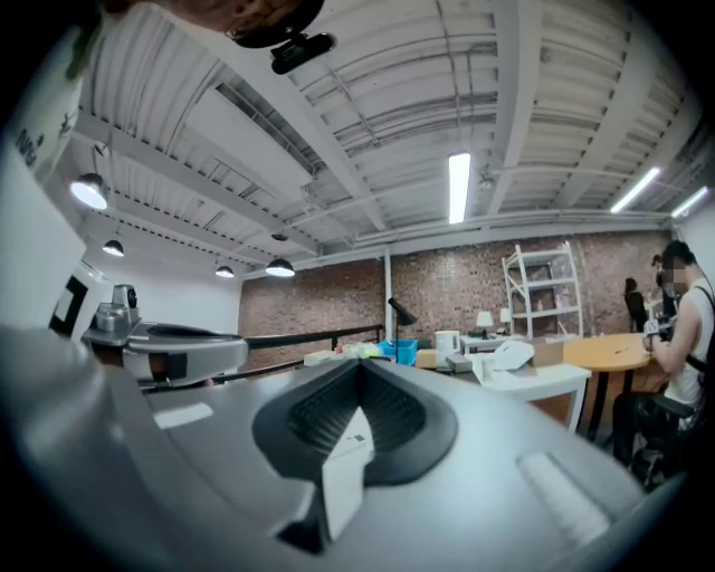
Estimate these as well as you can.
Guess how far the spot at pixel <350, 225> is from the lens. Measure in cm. 325.5 cm.
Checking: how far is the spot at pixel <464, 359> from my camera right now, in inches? 36.6 in.
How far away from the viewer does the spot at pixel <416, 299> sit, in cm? 296.9 cm.
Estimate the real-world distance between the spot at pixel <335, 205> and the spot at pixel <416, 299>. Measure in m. 2.183 m.
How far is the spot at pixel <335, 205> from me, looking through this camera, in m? 2.676 m.
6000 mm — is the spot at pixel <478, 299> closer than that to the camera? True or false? True.
